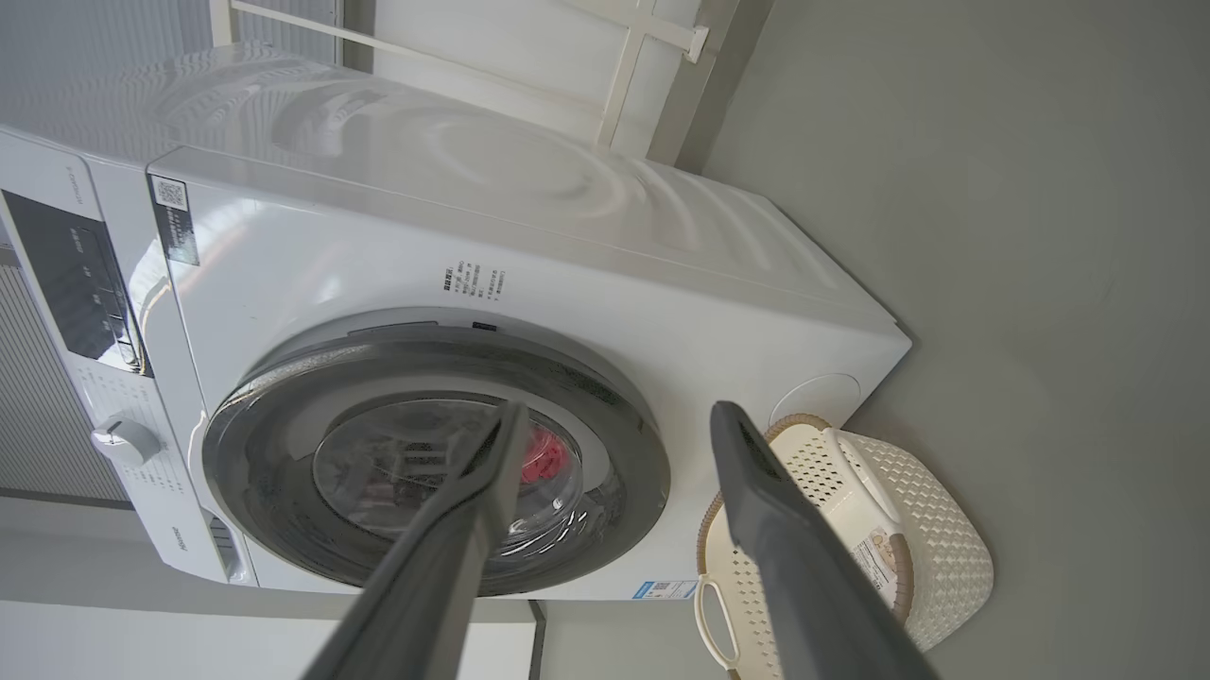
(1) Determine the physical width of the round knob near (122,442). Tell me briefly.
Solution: The real-world width of the round knob near (122,442) is close to 5 cm.
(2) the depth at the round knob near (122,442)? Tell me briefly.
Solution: The round knob near (122,442) is at a depth of 43 cm.
